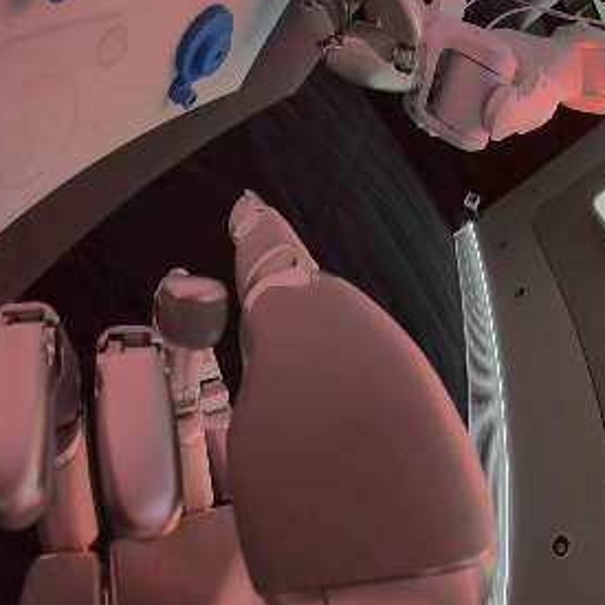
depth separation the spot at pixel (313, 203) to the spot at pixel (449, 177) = 1.767 metres.
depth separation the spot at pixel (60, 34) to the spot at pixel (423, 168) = 2.875 metres.
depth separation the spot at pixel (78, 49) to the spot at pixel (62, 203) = 0.086 metres.
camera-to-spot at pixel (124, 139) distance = 0.214 metres.
